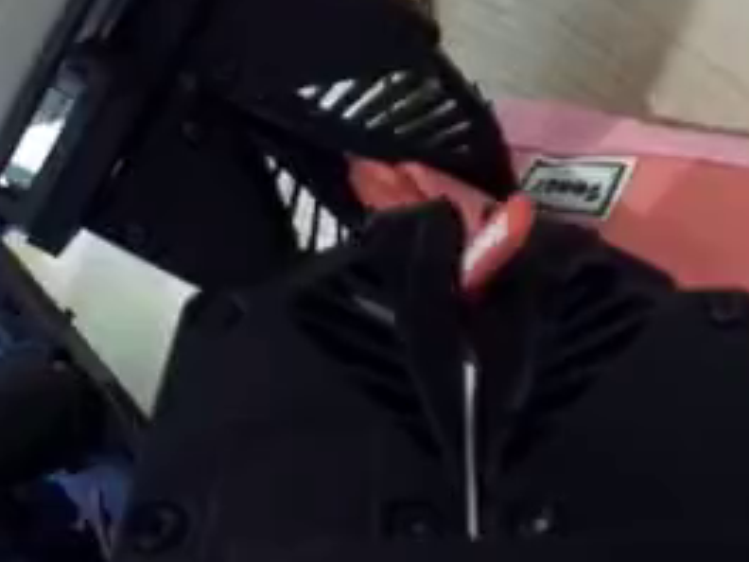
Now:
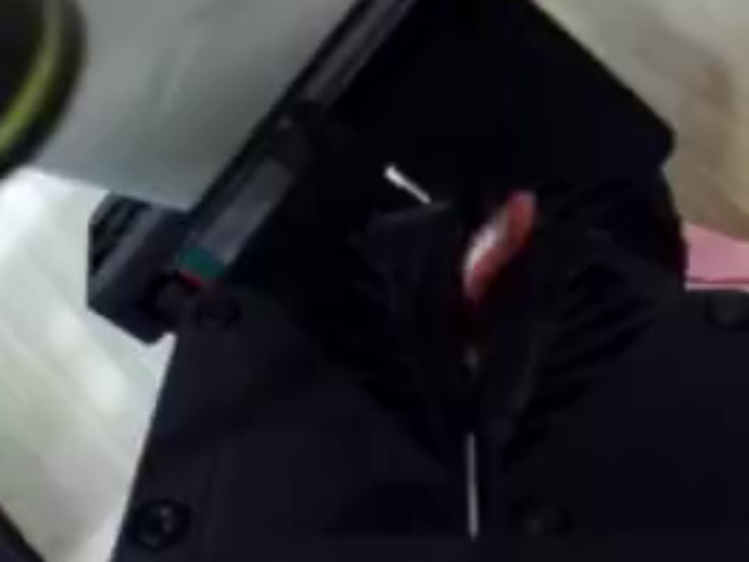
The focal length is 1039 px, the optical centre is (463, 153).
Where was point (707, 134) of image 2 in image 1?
[597, 21]
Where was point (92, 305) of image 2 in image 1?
out of view
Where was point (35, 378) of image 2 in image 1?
[141, 292]
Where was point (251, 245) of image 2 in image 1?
[57, 155]
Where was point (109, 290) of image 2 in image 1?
out of view
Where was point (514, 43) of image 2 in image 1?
out of view
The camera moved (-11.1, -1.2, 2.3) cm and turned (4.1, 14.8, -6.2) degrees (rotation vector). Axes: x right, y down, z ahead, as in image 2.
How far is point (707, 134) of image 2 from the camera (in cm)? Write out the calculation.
Same point in image 1: (597, 21)
Lens distortion: small
Without the rotation = (597, 21) rotated by (-4.1, -14.8, 6.2) degrees = (337, 97)
Disparity in x = 337 − 707 = -370 px
Pixels from centre = 337 − 463 = -126 px
Depth = (focal length × move right − pixels from centre × move ahead) ÷ disparity = (1039 × (-11.1) − (-126) × 2.3) ÷ (-370) = (-11532.9 − (-289.8)) ÷ (-370) = -11243.1 ÷ (-370) = 30.4 cm
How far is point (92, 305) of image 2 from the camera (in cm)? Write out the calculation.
Same point in image 1: out of view, so can't triangulate
Estimated depth ≈ 19.5 cm
